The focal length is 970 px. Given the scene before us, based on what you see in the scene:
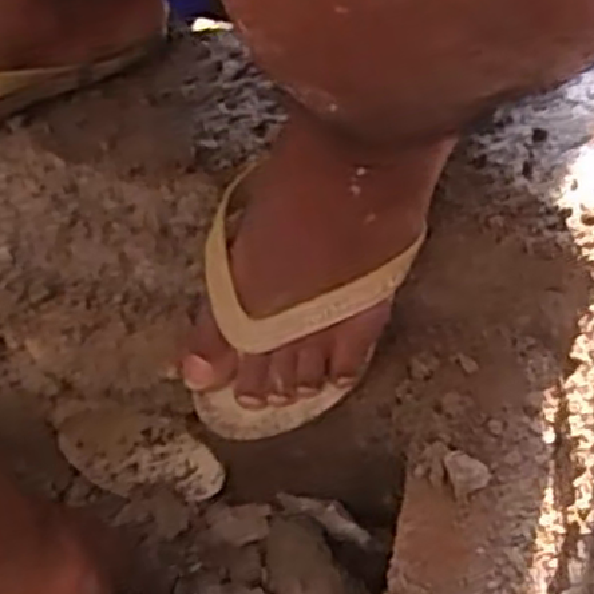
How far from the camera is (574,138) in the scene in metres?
0.595

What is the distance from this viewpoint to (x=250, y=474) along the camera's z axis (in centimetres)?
64.6

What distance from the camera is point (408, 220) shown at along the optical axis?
0.526m

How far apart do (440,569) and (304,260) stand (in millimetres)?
177

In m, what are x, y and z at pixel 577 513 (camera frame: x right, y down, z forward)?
(0.136, 0.104, 0.456)

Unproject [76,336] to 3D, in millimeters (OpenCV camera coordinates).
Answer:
(-134, 25, 599)

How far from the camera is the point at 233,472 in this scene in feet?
2.128

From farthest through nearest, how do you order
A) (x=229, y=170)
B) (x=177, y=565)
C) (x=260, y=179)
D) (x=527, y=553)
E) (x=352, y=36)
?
(x=177, y=565) > (x=229, y=170) > (x=260, y=179) > (x=527, y=553) > (x=352, y=36)

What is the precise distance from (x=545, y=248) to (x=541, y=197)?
3.9 cm

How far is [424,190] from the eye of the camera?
1.760ft

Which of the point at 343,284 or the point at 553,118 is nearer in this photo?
the point at 343,284

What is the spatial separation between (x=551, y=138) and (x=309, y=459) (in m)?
0.249

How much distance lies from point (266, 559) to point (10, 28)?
361 millimetres

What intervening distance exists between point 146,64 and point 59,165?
103 millimetres

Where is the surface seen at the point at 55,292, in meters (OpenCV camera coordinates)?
(-0.151, -0.002, 0.622)

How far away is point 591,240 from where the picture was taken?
0.537 meters

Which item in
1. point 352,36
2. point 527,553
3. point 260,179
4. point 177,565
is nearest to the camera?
point 352,36

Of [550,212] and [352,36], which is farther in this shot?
[550,212]

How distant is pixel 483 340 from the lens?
1.877ft

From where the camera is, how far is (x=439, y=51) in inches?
8.85

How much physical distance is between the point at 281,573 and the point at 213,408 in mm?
132

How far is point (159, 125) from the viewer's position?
614 millimetres
